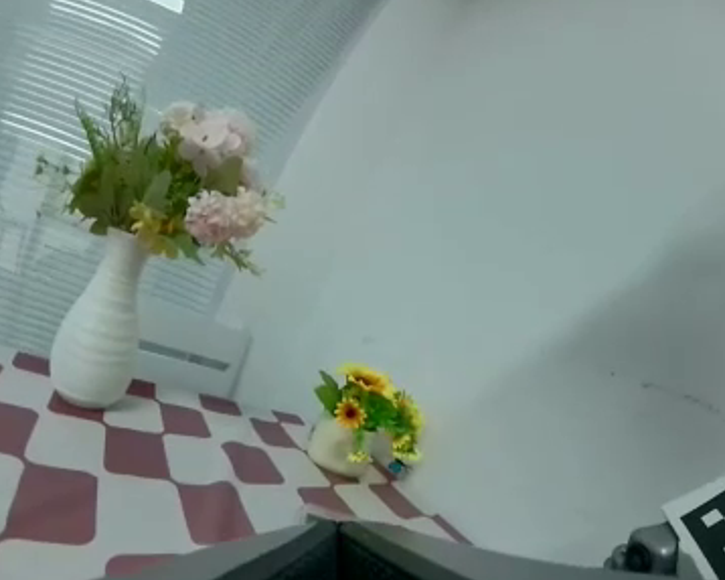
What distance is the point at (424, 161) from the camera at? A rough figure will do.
I'd say 84 centimeters.
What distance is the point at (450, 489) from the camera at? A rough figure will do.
I'd say 40 centimeters.
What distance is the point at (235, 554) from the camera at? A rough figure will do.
I'd say 6 centimeters.
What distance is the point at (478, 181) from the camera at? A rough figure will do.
I'd say 68 centimeters.
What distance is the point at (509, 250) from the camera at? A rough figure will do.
I'd say 55 centimeters.
